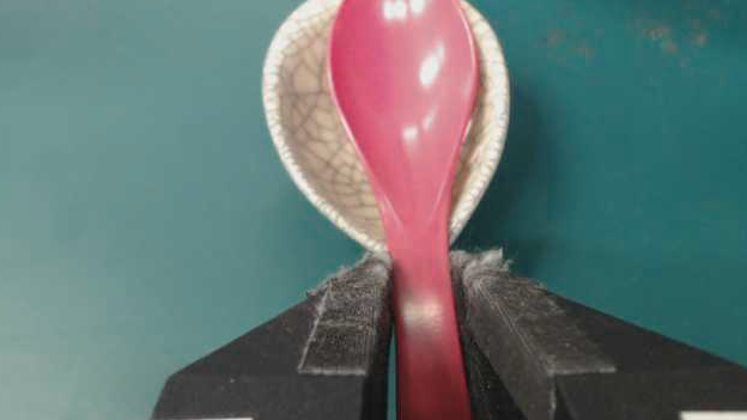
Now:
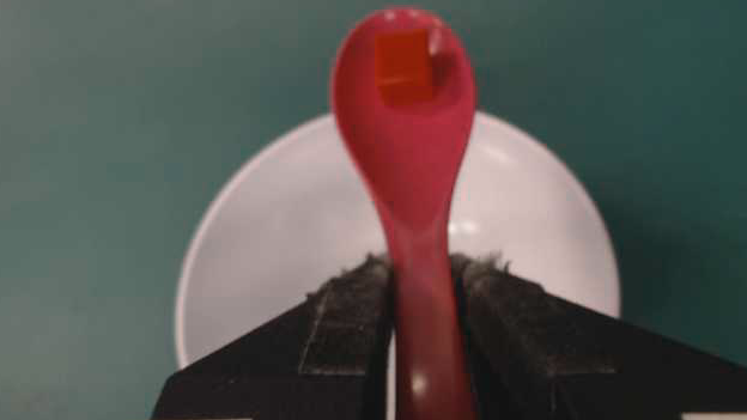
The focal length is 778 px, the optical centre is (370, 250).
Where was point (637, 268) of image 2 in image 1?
out of view
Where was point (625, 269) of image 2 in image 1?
out of view
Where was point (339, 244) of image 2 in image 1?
out of view
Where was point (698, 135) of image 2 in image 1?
out of view
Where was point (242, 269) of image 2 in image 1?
out of view
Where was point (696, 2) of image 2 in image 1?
out of view
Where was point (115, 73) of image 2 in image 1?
out of view
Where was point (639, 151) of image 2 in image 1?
out of view
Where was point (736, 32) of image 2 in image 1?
out of view
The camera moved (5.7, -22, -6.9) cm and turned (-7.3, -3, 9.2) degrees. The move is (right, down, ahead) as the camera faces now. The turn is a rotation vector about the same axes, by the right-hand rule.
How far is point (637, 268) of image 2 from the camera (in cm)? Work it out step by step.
Same point in image 1: out of view, so can't triangulate
Depth by eye ≈ 31.8 cm
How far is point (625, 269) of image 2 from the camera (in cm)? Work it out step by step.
Same point in image 1: out of view, so can't triangulate
Depth by eye ≈ 31.9 cm
